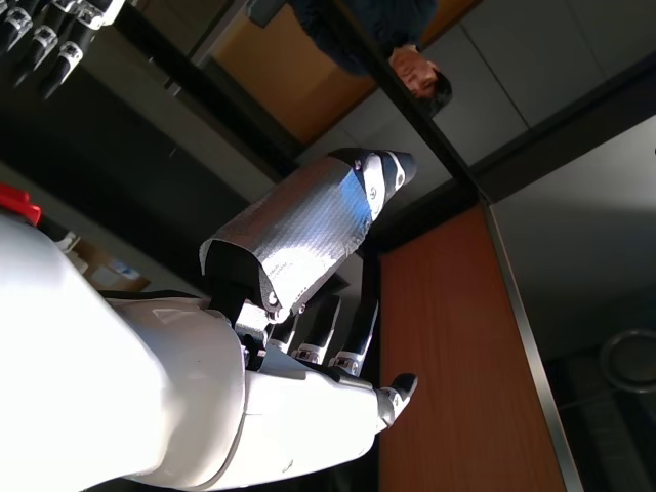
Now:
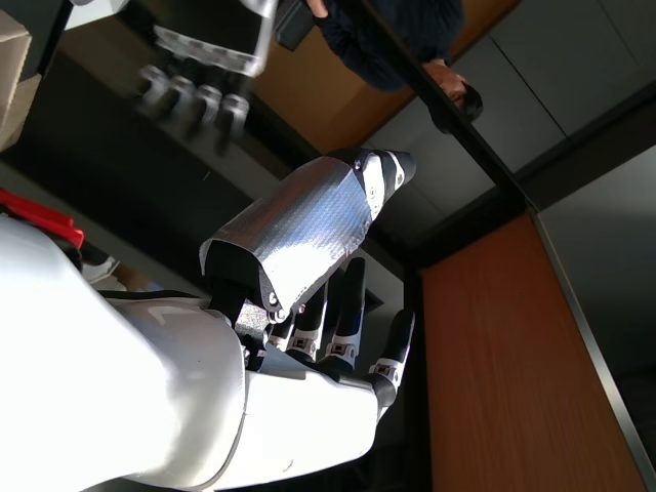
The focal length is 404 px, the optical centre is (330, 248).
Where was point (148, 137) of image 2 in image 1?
[110, 109]
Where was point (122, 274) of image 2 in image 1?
[84, 250]
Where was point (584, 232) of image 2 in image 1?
[540, 221]
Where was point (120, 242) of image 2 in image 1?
[80, 217]
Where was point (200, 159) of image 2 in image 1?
[165, 134]
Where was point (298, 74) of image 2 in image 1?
[269, 51]
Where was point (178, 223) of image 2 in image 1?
[142, 200]
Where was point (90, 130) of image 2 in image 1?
[47, 98]
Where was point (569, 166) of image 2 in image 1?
[529, 158]
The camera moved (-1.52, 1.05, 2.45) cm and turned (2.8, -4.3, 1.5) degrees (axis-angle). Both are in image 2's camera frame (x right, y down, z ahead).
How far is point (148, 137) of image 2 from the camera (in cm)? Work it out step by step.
Match in image 1: (110, 109)
Lens distortion: small
Corrected for the turn = (110, 109) rotated by (-2.8, 4.3, -1.5) degrees = (148, 140)
Parallax in y = 140 - 137 = 3 px, too small to triangulate
Depth ≈ 230.9 cm
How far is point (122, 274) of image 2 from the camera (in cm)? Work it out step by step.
Match in image 1: (84, 250)
Lens distortion: small
Corrected for the turn = (84, 250) rotated by (-2.8, 4.3, -1.5) degrees = (124, 275)
Parallax in x = 124 - 122 = 2 px, too small to triangulate
Depth ≈ 379.7 cm
